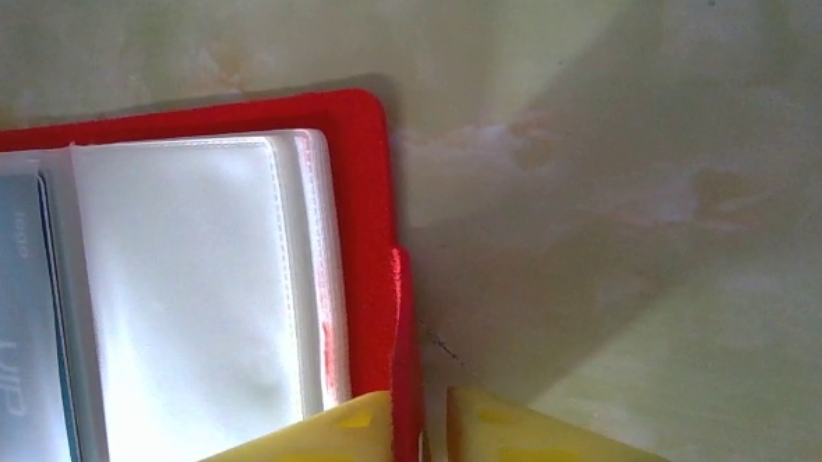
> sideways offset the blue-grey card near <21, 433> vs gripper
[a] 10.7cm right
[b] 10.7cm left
b
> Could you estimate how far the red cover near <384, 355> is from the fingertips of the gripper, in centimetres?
1.5cm
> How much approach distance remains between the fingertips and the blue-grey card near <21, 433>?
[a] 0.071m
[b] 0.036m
b
